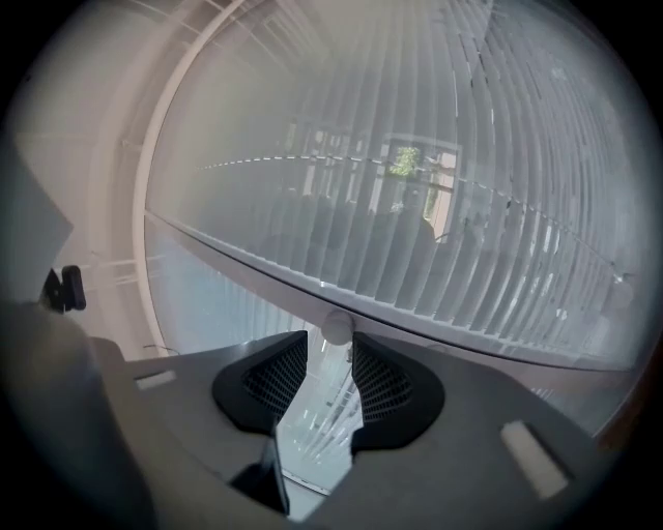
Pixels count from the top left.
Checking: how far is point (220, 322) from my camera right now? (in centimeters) The depth is 27.3 cm.
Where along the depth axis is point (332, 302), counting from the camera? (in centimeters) Depth: 15.6 cm.
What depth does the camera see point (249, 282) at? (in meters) I'd estimate 0.197 m.
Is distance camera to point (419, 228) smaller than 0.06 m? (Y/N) N
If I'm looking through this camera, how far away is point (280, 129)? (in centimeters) Around 15.6 cm.
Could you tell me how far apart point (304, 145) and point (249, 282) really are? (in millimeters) My estimate is 184 mm.
